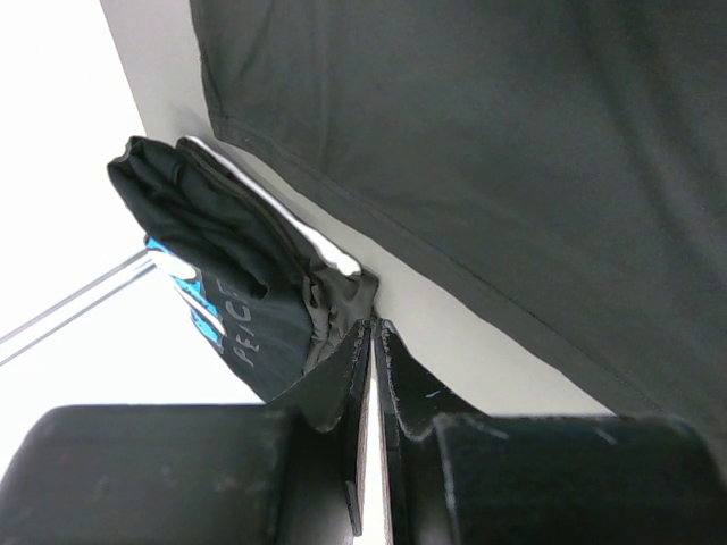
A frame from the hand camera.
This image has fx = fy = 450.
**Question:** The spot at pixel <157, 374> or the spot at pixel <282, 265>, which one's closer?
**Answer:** the spot at pixel <282, 265>

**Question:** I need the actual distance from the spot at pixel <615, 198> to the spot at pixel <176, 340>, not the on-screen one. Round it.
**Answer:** 48 centimetres

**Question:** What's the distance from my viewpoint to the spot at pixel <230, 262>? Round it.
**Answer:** 30 centimetres

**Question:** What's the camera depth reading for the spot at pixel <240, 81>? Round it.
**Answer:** 29 centimetres

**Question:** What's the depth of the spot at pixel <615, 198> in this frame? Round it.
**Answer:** 17 centimetres

